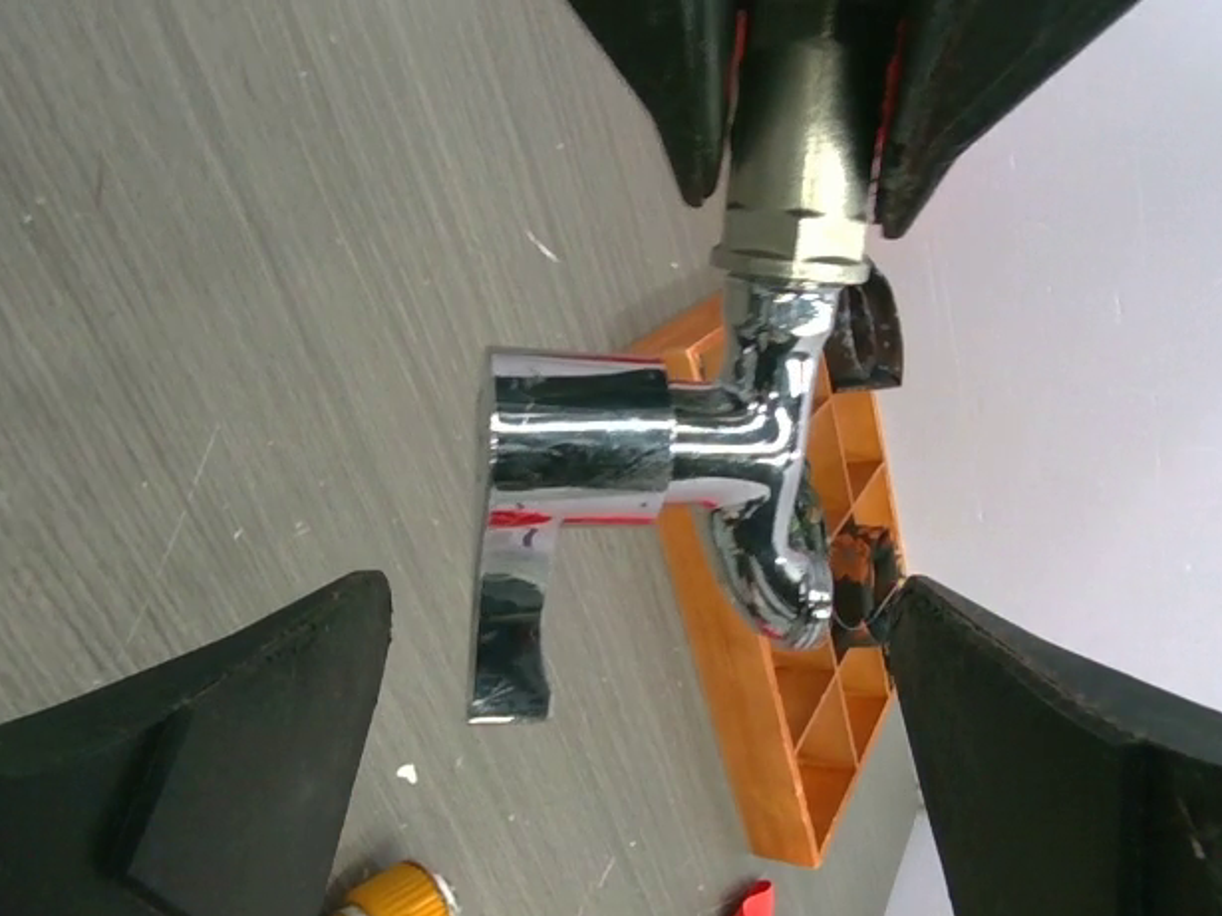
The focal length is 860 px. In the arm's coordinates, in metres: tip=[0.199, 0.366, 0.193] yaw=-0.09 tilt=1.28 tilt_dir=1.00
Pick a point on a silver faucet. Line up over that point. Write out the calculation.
Silver faucet: pixel (614, 442)
Where the gripper would land: (124, 599)
Gap right in the image ≈ -0.020 m (as if seen from straight overhead; perspective puts the point's pixel right of the landing spot)
Gap up in the image ≈ 0.022 m
Image right, in the arm's axes = (cos(yaw), sin(yaw)) = (cos(-0.09), sin(-0.09)) = (0.996, -0.090)
Image up, in the arm's axes = (-sin(yaw), cos(yaw)) = (0.090, 0.996)
Move = gap right × image right + gap up × image up = -0.020 × (0.996, -0.090) + 0.022 × (0.090, 0.996) = (-0.018, 0.024) m
Goal = tip + move = (0.199, 0.366) + (-0.018, 0.024) = (0.181, 0.390) m
Length of the move = √((-0.018)² + 0.024²) = 0.030 m
Lined up already (within 0.02 m)? 0.030 ≥ 0.02, so no
